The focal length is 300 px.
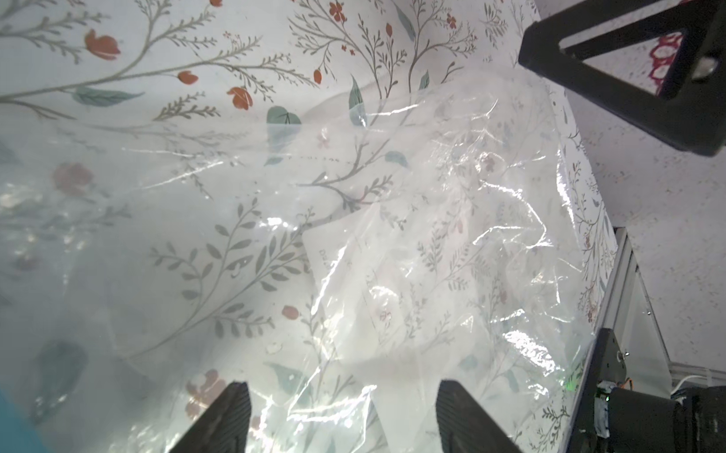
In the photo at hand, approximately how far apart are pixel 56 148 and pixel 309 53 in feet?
0.430

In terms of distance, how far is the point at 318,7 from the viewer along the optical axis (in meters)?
0.186

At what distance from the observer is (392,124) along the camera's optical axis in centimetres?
21.4

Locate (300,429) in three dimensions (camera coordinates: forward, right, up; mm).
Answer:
(145, -31, -94)

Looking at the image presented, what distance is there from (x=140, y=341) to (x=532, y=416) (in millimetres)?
317

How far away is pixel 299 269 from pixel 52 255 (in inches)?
3.77

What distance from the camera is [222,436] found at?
0.230ft

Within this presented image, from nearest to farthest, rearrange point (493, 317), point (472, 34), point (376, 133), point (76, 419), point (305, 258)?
point (76, 419) → point (305, 258) → point (376, 133) → point (493, 317) → point (472, 34)

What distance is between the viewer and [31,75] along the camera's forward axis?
3.93 inches

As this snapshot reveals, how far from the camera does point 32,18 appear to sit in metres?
0.102

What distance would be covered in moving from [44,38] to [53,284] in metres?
0.087

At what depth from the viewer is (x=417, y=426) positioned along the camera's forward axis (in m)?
0.192

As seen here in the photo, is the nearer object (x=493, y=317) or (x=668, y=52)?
(x=493, y=317)

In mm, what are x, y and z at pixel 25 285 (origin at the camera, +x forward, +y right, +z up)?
(93, -114, -19)

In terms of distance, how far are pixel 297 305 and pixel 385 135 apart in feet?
0.403

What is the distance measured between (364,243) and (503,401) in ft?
0.610

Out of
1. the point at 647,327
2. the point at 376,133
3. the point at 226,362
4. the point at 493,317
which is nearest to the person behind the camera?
the point at 226,362

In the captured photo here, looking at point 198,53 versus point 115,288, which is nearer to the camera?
point 115,288

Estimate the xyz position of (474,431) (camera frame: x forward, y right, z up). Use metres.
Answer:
(0.071, 0.026, -0.045)

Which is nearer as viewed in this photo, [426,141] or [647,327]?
[426,141]

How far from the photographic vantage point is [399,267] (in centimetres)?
20.1

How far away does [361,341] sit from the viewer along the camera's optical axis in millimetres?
174

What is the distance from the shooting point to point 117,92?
115mm
